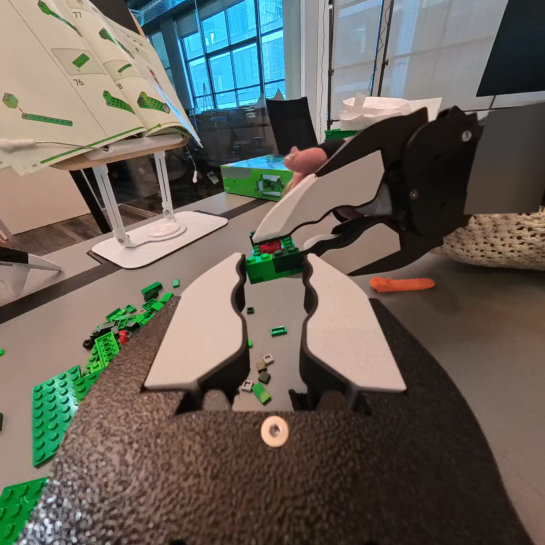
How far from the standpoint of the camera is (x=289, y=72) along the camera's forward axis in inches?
148.32

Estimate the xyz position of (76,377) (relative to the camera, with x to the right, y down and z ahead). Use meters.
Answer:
(-0.165, 0.089, 0.193)

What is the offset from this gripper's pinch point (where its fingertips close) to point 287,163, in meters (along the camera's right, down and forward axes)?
(0.010, -0.067, 0.016)

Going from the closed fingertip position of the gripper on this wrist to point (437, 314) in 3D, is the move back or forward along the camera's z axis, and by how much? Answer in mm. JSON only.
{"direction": "forward", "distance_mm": 92}

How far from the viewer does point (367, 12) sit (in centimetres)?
317.2

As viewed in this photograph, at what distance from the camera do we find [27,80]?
23.0 cm

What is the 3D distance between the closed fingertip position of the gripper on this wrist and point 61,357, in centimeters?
24.3

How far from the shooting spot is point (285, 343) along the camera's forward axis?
0.725ft

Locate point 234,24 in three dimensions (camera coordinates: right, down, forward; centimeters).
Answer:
(-67.8, -443.0, 409.0)

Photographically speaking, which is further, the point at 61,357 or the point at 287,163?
the point at 61,357

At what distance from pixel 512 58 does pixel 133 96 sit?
2.923 metres

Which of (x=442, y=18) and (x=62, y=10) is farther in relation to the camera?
(x=442, y=18)

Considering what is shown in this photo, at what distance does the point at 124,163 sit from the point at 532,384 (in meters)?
4.187

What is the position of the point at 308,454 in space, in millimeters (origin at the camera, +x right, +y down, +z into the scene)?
(7, 37, 46)

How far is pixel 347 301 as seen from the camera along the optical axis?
92 millimetres

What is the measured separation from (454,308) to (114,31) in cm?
59.5

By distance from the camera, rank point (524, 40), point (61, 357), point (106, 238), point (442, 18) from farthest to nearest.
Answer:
1. point (442, 18)
2. point (524, 40)
3. point (106, 238)
4. point (61, 357)

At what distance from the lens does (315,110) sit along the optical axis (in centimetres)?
393.7

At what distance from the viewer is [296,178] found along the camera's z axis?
168 mm

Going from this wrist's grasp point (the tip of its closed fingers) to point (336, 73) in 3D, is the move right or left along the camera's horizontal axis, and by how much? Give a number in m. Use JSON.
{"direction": "right", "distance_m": 1.032}

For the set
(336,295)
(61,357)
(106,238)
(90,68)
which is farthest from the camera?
(106,238)

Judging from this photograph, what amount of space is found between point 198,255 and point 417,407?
36.8cm

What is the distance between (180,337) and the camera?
0.076m

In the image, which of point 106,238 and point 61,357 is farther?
point 106,238

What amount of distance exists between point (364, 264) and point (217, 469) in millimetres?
142

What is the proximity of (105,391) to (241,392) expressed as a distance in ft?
0.463

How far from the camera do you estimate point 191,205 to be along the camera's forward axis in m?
0.621
